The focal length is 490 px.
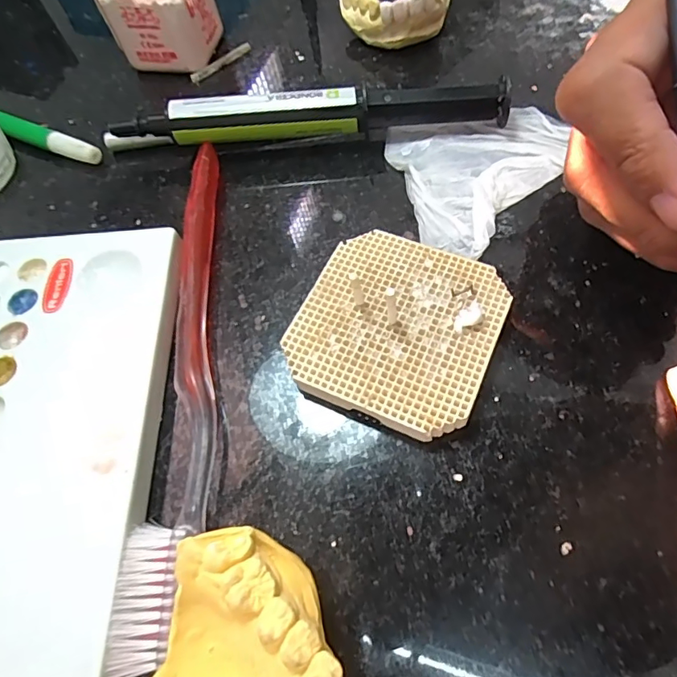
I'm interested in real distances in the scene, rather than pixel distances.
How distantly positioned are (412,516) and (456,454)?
23 millimetres

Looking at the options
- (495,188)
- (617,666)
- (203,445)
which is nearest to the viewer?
(617,666)

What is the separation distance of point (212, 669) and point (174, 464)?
61 millimetres

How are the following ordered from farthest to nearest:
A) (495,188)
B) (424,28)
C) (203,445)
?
(424,28)
(495,188)
(203,445)

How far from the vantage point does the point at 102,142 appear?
23.0 centimetres

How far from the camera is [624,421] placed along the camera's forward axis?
0.148 metres

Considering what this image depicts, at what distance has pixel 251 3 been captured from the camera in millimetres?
281

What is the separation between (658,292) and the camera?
0.168m

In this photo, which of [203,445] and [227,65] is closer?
[203,445]

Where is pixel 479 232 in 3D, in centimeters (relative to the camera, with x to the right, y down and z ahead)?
(5.5, -4.0, 18.3)

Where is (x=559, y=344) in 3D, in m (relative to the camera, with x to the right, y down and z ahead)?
(0.077, 0.002, 0.163)

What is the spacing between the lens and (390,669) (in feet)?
0.420

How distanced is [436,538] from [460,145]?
0.161m

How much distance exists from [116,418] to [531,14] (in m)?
0.273

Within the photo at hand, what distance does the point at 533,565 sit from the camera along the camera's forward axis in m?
0.134

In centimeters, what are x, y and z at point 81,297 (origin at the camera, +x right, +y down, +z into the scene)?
(-8.9, -1.4, 18.4)

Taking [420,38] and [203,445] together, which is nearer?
[203,445]

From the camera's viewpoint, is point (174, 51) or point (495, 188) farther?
point (174, 51)

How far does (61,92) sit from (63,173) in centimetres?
28.5

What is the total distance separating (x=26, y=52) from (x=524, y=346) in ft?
1.535

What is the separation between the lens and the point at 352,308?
0.555 ft

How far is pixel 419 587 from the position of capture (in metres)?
0.135

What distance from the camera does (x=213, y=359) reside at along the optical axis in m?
0.179
